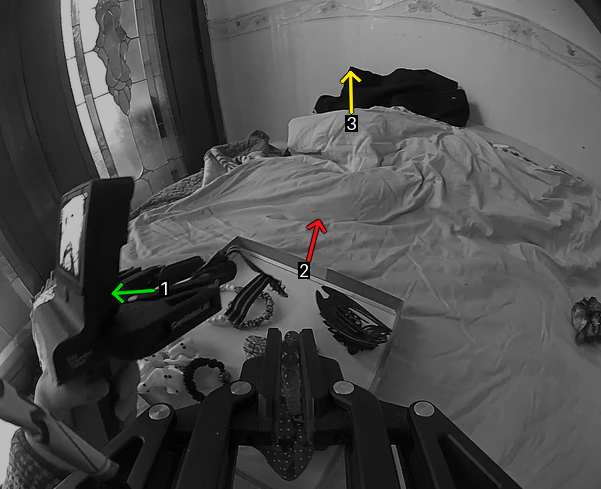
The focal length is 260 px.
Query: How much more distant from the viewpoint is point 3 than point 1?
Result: Point 3 sits deeper in the scene than point 1, by 0.492 meters.
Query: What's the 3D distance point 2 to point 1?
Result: The actual distance between point 2 and point 1 is close to 0.390 meters.
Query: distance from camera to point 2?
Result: The distance between the lens and point 2 is 0.474 meters.
